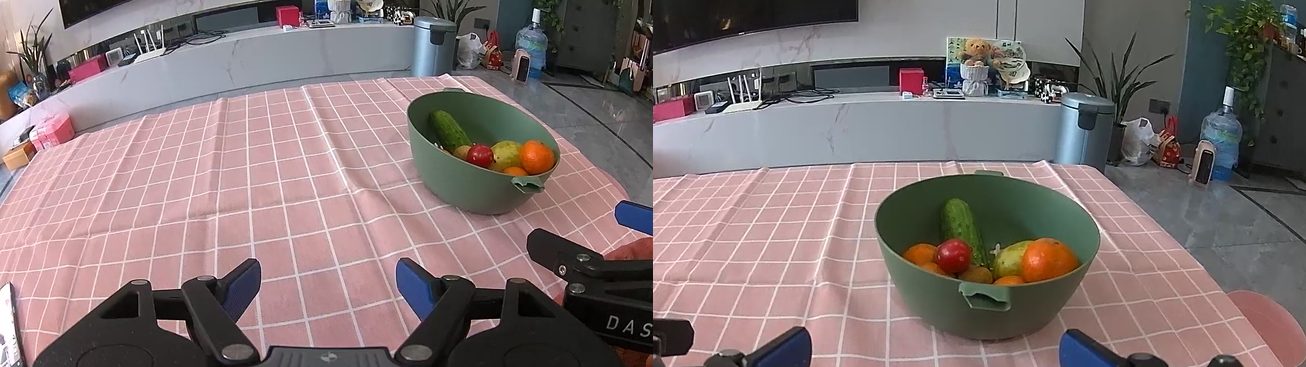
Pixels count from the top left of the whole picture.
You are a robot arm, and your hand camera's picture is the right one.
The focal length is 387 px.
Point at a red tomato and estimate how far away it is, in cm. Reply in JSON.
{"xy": [953, 255], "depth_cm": 28.8}
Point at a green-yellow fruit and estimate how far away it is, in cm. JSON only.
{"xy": [1010, 255], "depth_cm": 31.2}
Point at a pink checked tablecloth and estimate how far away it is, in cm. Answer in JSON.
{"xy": [736, 243], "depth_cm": 42.6}
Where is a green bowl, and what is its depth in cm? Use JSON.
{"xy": [1026, 308], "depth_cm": 26.1}
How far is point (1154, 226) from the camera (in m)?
0.48
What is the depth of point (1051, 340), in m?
0.30
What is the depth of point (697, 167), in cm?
167.6
